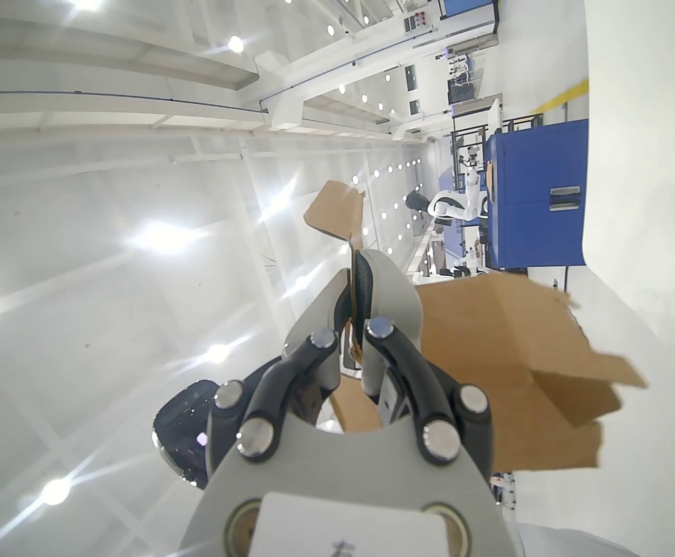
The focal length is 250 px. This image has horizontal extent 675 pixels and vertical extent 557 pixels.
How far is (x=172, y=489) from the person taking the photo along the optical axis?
3050 millimetres

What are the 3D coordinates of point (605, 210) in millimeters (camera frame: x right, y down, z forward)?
(508, -100, 468)

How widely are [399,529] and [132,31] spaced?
475.3 centimetres

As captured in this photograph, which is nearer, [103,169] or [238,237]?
[103,169]

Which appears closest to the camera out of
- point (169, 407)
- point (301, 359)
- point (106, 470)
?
point (301, 359)

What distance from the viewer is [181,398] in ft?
1.709

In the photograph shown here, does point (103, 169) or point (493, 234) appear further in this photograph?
point (103, 169)

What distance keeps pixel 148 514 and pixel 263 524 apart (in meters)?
4.897

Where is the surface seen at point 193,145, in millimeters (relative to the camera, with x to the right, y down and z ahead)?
(-2377, -1843, 3855)

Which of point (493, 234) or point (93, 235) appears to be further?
point (93, 235)

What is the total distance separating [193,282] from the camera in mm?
3706

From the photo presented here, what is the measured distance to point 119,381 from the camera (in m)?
2.915

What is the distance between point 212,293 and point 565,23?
5.069 meters

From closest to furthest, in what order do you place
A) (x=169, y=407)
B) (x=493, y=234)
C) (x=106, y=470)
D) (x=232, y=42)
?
1. (x=169, y=407)
2. (x=493, y=234)
3. (x=106, y=470)
4. (x=232, y=42)

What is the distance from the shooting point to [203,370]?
3674 millimetres

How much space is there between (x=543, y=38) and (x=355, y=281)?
12.804ft

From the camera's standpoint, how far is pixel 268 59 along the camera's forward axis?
450.5cm

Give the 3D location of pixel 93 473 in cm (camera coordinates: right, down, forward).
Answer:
(-297.1, 249.7, 251.2)

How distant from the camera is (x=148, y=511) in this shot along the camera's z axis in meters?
2.794

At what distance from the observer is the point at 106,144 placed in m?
2.976

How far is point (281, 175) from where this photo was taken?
509.9cm

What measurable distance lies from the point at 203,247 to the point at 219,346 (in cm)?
156.8

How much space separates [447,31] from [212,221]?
5247 mm
